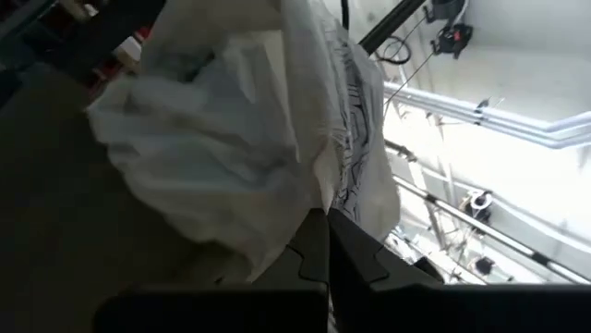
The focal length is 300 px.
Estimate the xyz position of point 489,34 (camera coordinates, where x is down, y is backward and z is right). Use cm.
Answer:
(-112.1, -247.0, 160.7)

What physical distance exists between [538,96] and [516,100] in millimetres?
188

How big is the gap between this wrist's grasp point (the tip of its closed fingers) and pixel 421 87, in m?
3.792

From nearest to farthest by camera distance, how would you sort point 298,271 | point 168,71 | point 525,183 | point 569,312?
point 569,312, point 298,271, point 168,71, point 525,183

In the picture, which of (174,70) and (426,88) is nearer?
(174,70)

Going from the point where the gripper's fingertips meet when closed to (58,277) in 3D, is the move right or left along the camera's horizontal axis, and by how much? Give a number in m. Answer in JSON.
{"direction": "left", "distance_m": 0.179}

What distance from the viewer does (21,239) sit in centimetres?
20.3

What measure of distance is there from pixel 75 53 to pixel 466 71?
3236 millimetres

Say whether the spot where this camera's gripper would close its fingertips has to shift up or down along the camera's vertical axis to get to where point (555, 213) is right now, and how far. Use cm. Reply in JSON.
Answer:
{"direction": "down", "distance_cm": 47.4}

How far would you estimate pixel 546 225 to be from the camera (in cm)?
353.0

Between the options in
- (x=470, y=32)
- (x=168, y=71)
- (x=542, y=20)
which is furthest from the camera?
(x=470, y=32)

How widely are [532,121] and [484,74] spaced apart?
614 millimetres

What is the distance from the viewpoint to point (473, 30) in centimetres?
255.3

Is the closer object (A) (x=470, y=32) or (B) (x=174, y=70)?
(B) (x=174, y=70)

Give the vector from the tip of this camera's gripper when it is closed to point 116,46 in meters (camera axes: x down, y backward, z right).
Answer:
(-0.211, -0.355, -0.294)

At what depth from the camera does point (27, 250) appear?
0.203 meters

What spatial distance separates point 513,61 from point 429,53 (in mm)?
726

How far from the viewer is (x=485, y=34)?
2503 mm

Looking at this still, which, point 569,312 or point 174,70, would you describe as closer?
point 569,312

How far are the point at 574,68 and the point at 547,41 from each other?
0.285 metres

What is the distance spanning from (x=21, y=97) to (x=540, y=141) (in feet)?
10.308

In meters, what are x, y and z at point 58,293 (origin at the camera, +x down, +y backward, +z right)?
(0.087, -0.208, -0.168)

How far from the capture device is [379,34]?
724 millimetres

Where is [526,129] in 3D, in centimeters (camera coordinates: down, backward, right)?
(-33.7, -249.0, 193.1)

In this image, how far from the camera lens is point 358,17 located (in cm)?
351.6

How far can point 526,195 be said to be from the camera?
136.35 inches

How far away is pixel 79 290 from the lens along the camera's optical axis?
0.213 meters
